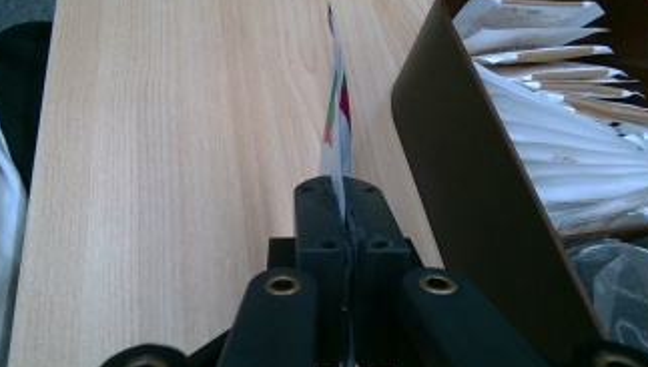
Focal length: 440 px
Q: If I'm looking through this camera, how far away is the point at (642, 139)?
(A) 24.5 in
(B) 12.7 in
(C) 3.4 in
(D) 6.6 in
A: D
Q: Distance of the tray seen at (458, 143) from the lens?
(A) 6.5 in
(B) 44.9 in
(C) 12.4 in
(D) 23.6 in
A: A
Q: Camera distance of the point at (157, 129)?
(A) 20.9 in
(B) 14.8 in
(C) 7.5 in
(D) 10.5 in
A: C
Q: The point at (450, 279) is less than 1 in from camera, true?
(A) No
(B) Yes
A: A
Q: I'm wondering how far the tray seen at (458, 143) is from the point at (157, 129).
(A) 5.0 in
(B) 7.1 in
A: A
